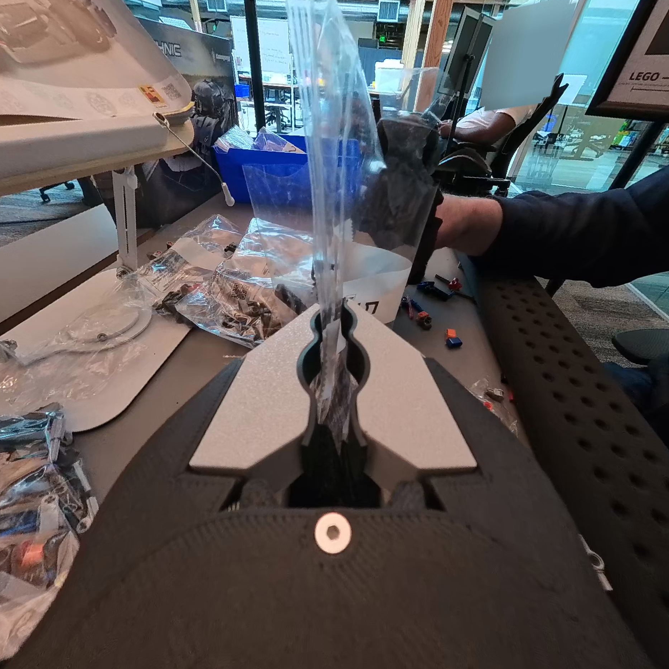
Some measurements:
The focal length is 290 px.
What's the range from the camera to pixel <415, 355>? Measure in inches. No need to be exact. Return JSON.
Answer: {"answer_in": 4}
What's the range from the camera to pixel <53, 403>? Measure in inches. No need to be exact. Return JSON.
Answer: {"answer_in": 9}
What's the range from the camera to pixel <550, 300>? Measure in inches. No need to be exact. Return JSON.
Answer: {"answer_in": 14}
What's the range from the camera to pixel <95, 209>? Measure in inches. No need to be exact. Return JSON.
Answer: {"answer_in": 21}
